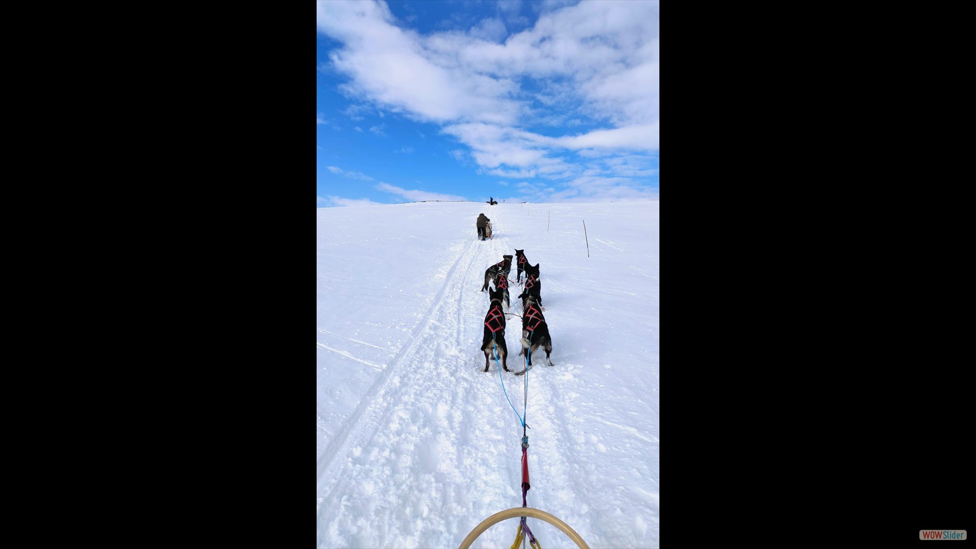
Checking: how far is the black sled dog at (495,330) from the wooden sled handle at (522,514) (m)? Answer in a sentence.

The estimated distance from the wooden sled handle at (522,514) to the black sled dog at (495,330) is 1.930 m.

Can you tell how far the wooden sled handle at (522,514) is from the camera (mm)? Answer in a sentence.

The range from the camera to the wooden sled handle at (522,514) is 1668 mm.

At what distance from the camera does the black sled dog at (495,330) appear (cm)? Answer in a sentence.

The distance between the lens and the black sled dog at (495,330) is 352.5 cm.

